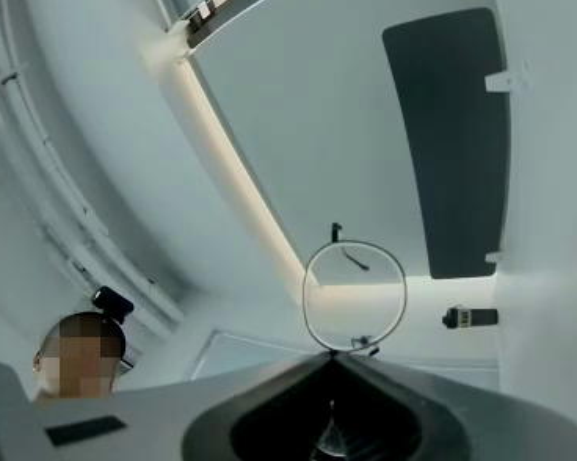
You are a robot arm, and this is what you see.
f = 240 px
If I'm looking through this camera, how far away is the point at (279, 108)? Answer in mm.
814 millimeters.

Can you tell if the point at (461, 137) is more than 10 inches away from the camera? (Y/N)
Y.

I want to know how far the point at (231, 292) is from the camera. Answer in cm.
169.4 centimeters.

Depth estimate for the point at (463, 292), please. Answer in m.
0.876 meters.

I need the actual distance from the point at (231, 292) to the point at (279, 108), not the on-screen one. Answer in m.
1.301 meters.

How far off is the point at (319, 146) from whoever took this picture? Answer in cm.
84.6 centimeters.

